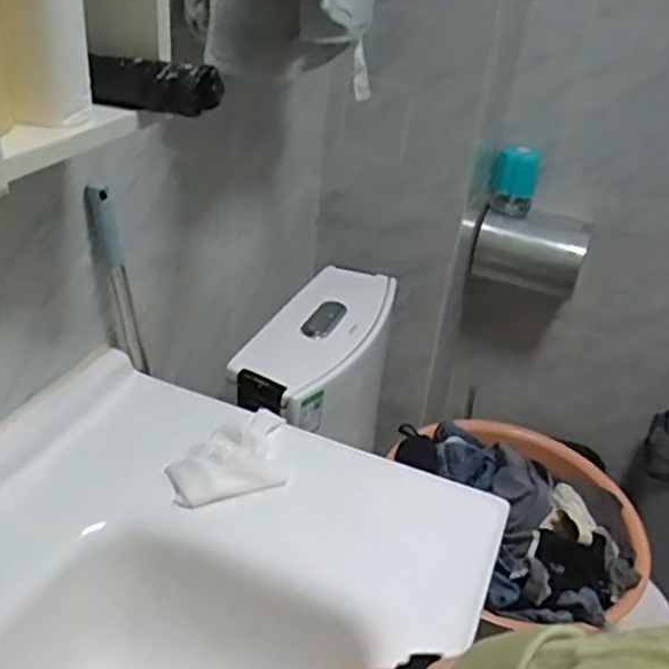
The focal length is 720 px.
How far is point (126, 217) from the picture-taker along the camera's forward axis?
0.78 meters

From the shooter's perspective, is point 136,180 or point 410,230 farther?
point 410,230

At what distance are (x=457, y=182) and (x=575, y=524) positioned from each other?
68.3 cm

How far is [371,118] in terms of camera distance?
125.4 cm

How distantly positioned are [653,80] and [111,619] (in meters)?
1.28

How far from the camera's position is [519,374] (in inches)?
68.48

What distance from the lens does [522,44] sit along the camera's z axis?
4.299ft

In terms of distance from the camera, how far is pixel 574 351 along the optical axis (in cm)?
163.4

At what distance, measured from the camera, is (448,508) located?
0.72 m

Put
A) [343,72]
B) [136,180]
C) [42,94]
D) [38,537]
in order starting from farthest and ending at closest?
[343,72]
[136,180]
[38,537]
[42,94]

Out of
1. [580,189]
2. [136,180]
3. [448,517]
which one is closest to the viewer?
[448,517]

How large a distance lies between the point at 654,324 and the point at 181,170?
3.485 ft

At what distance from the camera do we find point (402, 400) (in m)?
1.49

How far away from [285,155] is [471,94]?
0.37 meters

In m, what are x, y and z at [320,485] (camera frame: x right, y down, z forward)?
(-0.014, 0.150, 0.720)

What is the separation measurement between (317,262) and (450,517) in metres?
0.70

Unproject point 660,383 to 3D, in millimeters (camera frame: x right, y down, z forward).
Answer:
(713, 107, 1583)

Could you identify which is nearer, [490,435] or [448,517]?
[448,517]

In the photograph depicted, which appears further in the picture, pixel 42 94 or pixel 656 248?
pixel 656 248

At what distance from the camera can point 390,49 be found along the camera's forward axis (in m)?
1.19

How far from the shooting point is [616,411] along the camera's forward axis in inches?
65.92

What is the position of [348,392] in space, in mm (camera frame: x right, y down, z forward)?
(26, 104, 1301)

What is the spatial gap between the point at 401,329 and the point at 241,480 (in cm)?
75.1
